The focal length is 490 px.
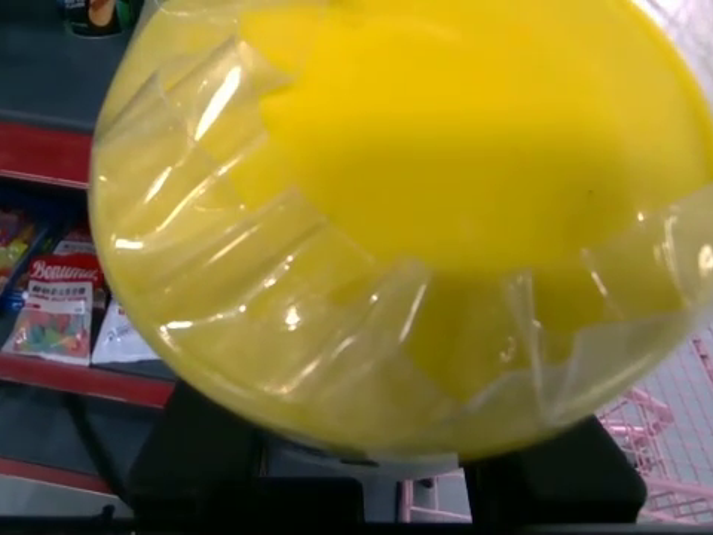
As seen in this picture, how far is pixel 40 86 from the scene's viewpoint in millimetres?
373

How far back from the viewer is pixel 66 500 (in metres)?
0.944

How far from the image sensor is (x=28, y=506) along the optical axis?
0.929m

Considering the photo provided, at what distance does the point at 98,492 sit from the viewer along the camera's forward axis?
94.7 cm

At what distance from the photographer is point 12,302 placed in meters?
0.695

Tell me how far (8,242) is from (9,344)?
0.176m

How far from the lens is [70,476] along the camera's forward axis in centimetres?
94.6

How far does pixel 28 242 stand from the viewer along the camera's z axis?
739 millimetres

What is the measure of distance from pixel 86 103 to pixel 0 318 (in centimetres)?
49.0

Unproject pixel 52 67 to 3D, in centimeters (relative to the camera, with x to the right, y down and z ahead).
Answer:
(-25.8, -17.0, 39.3)

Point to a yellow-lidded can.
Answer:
(438, 193)

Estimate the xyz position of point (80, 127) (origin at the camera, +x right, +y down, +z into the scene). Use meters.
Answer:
(-0.205, -0.104, 0.345)

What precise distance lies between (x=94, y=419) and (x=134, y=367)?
0.453 meters

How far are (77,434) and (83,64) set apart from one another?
86.2cm

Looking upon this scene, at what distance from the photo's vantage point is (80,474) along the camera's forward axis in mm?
944
